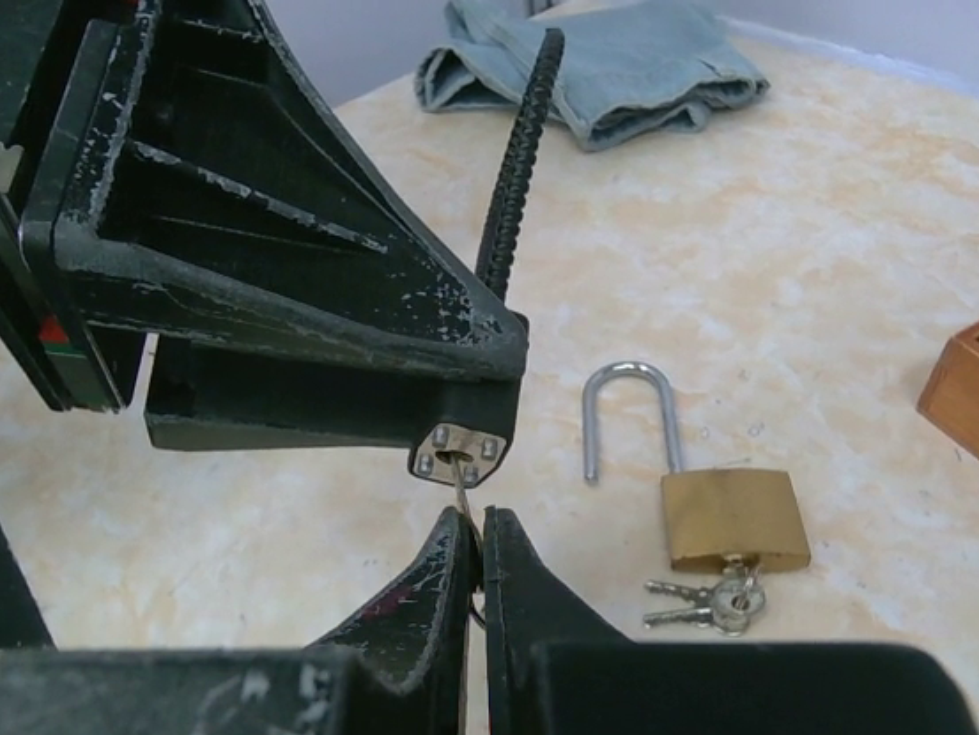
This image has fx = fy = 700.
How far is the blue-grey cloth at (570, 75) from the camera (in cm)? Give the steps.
Actual size ≈ 28.0 cm
Edge pixels: (416, 75), (762, 75)
Apparent size = 762 − 416 = 346 px
Depth = focal length × actual size / apparent size = 700 × 28.0 / 346 = 56.6 cm
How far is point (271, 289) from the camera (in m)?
0.128
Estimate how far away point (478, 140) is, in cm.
56.7
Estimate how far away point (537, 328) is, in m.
0.410
